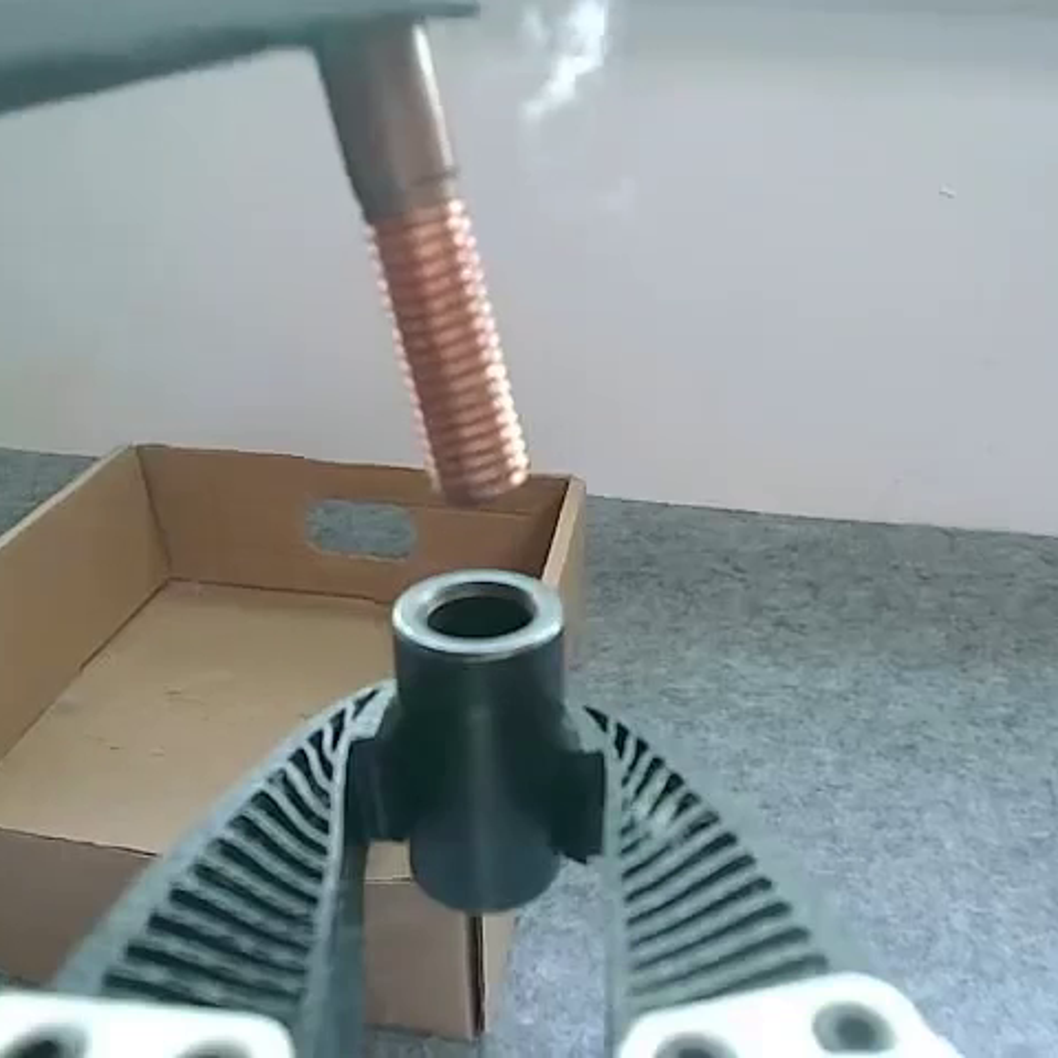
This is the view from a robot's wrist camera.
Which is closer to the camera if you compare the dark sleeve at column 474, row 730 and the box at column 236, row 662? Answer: Looks like the dark sleeve.
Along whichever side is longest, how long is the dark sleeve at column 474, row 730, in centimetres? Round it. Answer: I'd put the dark sleeve at column 474, row 730 at 4 centimetres.
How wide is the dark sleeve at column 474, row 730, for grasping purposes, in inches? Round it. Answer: 1 inch wide.
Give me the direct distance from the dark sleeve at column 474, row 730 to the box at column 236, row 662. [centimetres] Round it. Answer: Approximately 29 centimetres.
